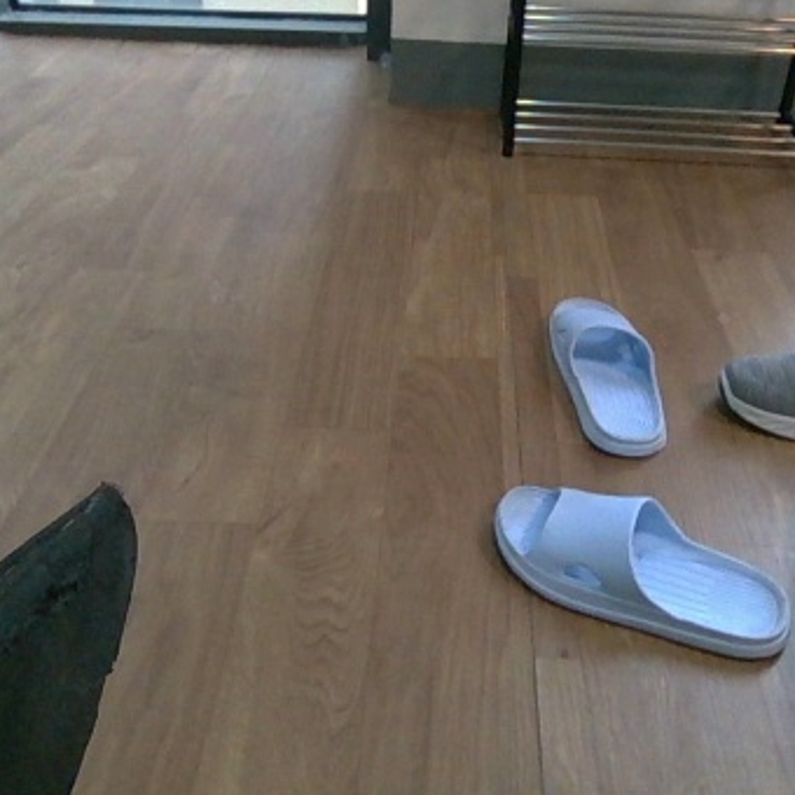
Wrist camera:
Q1. Quick one: depth of the rack at <534, 122> (cm)?
A1. around 158.8 cm

Q2. What size is the slipper at <602, 555> along its longest edge (cm)?
A2. around 23.2 cm

